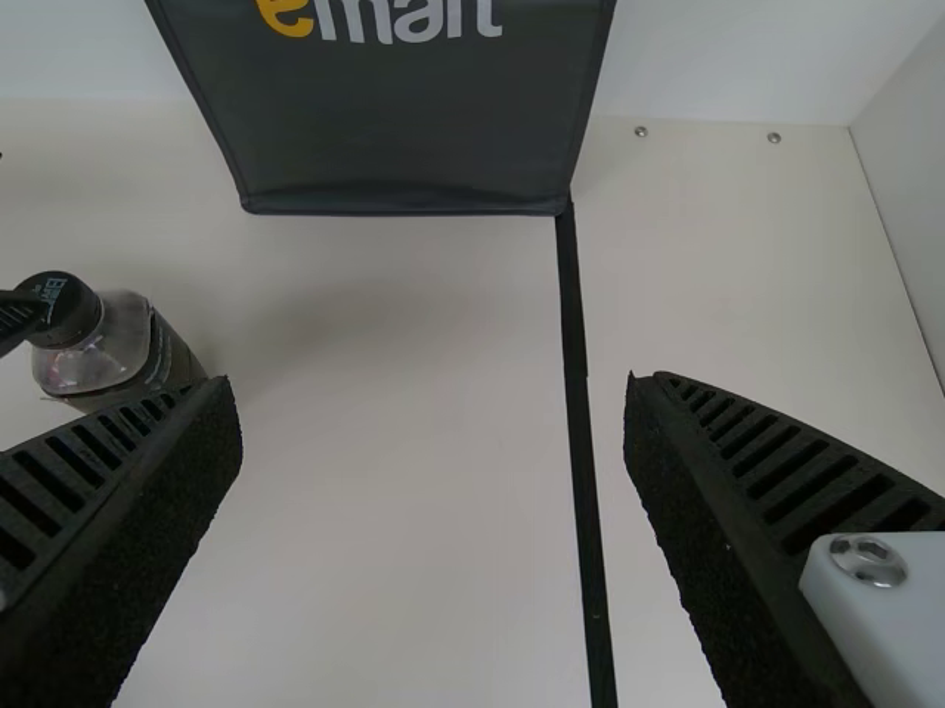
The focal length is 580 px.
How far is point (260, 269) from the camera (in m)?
0.501
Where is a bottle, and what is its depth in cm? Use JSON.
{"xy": [107, 350], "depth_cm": 32.4}
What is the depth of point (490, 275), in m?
0.509
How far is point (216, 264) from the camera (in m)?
0.501
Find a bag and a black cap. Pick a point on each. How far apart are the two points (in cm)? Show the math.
Bag: pixel (346, 106), depth ~ 41.5 cm
Black cap: pixel (74, 316), depth ~ 29.8 cm
Offset across the image ~ 19.6 cm
Depth offset = 41.5 - 29.8 = 11.7 cm
Straight-line distance = sqrt(offset across the image**2 + depth offset**2) = sqrt(19.6**2 + 11.7**2) = 22.8 cm
